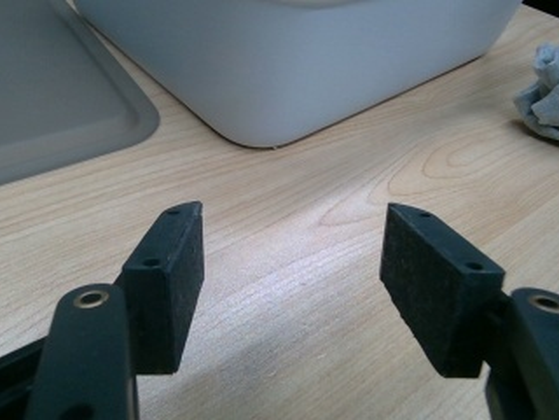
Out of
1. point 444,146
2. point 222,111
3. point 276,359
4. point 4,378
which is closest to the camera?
point 4,378

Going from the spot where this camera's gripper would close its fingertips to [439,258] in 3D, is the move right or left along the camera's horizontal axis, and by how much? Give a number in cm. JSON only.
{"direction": "right", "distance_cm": 2.8}

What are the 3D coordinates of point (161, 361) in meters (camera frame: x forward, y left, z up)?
(0.073, 0.023, -0.030)

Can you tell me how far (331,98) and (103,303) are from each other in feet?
0.550

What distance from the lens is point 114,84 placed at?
8.51 inches

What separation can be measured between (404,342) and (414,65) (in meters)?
0.184

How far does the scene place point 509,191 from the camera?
213 millimetres

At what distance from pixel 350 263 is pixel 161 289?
0.103 m

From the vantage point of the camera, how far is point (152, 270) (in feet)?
0.225

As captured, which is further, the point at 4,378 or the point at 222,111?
the point at 222,111

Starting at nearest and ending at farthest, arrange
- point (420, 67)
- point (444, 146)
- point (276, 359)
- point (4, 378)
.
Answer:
point (4, 378) < point (276, 359) < point (444, 146) < point (420, 67)

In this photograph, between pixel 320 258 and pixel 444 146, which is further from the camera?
pixel 444 146

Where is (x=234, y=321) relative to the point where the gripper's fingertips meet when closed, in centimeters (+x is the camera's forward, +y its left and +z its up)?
(1.8, 1.8, -3.1)

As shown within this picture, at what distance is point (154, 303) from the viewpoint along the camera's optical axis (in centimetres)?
7.0

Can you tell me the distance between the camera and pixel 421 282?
83 mm

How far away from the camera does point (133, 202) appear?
0.161 meters

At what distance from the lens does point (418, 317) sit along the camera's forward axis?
3.35 inches

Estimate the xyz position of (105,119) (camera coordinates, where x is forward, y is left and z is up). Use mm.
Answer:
(193, 91, 47)

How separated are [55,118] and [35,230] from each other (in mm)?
74

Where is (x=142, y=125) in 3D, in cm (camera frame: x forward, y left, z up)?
(19.7, 7.3, 4.5)

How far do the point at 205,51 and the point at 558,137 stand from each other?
228 mm

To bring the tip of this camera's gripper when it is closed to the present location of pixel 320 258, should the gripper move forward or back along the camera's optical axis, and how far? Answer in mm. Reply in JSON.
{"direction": "forward", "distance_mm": 44}

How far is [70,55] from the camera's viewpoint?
0.230 metres

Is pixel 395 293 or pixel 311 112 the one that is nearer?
pixel 395 293

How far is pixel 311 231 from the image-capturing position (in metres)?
0.167

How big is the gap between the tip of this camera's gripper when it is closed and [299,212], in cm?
6.1
